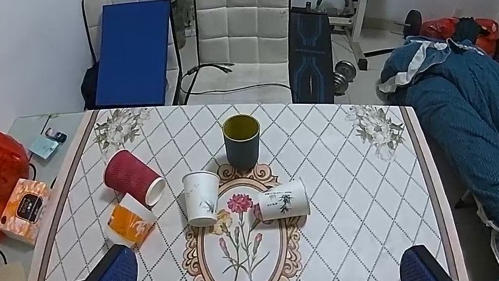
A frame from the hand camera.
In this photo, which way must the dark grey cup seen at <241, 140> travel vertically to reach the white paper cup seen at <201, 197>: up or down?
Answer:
Down.
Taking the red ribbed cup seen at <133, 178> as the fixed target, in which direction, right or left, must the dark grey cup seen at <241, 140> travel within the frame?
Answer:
Left.
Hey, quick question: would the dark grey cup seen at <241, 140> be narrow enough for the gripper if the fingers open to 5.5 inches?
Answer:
Yes.
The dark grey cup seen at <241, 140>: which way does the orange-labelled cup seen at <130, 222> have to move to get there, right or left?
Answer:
Right.
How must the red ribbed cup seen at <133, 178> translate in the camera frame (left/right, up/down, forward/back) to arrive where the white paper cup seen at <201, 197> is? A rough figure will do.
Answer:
Right by 5 inches, then down by 1 inch, then back by 0 inches.
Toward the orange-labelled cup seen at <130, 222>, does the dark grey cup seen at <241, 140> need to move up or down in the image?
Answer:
Down.
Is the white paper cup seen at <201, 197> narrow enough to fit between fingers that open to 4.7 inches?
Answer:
Yes.
